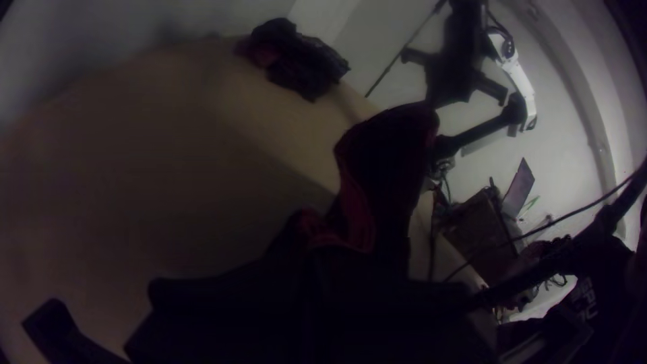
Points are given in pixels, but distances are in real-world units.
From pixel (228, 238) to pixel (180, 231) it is 59 millimetres.
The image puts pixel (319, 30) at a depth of 1304 millimetres.
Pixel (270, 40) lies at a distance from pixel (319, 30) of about 1059 millimetres.
